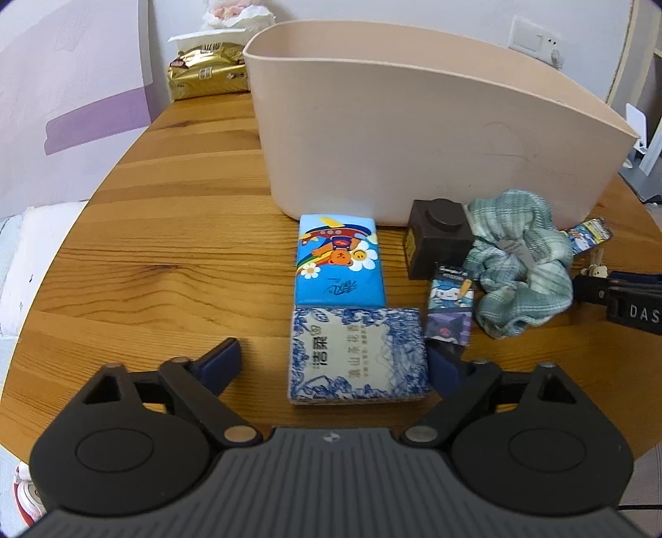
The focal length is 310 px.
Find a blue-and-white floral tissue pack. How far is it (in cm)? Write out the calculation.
Position in the image: (348, 355)
Opposite edges: (290, 355), (425, 355)
Span in the image = 425 − 290 = 135 px
True span ≈ 6.2 cm
Distance from the camera = focal length × true span ÷ span in the image = 310 × 6.2 ÷ 135 = 14.2 cm
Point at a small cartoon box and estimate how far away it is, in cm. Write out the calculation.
Position in the image: (339, 264)
Opposite edges: (296, 259), (380, 261)
Span in the image = √((380 − 296)² + (261 − 259)²) = 84 px
True span ≈ 4.6 cm
Distance from the camera = focal length × true span ÷ span in the image = 310 × 4.6 ÷ 84 = 17.0 cm
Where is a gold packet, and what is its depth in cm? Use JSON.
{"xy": [210, 70], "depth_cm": 35.7}
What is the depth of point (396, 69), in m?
0.111
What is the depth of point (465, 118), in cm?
12.8
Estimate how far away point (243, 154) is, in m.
0.273
